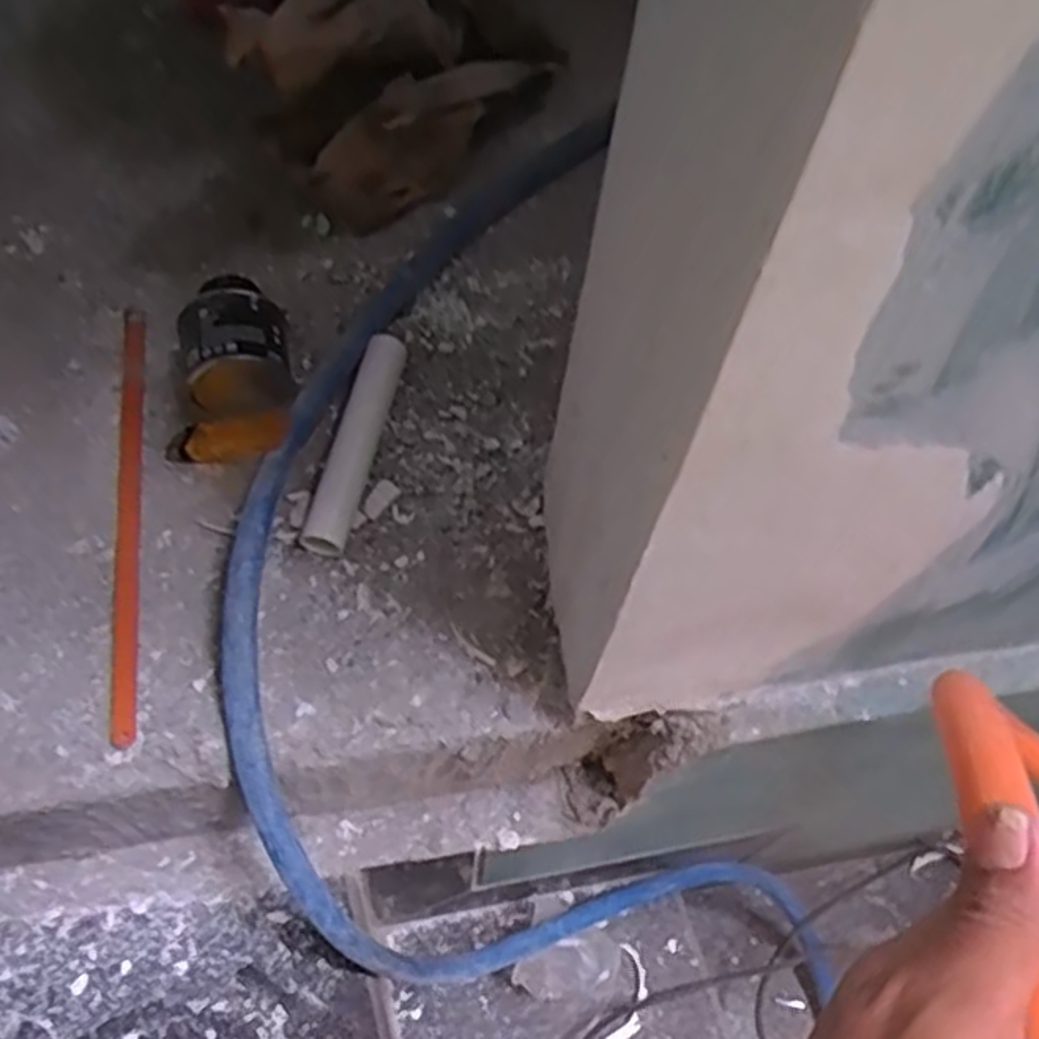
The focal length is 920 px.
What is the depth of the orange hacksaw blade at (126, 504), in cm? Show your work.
Edges: (135, 308), (120, 750)
Actual size ≈ 26.7 cm
Apparent size = √((135 - 120)² + (750 - 308)²) = 442 px
Distance from the camera = focal length × actual size / apparent size = 920 × 26.7 / 442 = 55.6 cm
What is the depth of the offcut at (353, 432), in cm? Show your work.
Edges: (388, 334), (318, 554)
Actual size ≈ 14.1 cm
Apparent size = √((388 - 318)² + (554 - 334)²) = 231 px
Distance from the camera = focal length × actual size / apparent size = 920 × 14.1 / 231 = 56.2 cm
